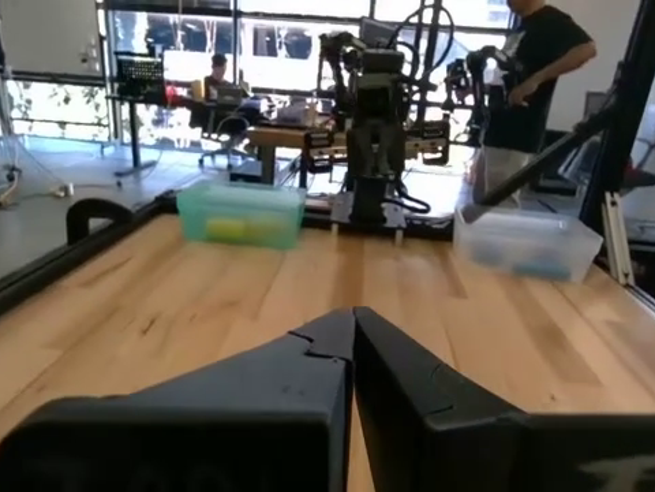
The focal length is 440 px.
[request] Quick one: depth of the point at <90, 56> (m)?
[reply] Roughly 4.23m.
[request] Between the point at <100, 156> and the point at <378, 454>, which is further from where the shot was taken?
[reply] the point at <100, 156>
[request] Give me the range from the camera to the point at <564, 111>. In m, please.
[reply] The camera is 3.82m from the point at <564, 111>.
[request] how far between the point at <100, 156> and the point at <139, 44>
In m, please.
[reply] roughly 1.22m
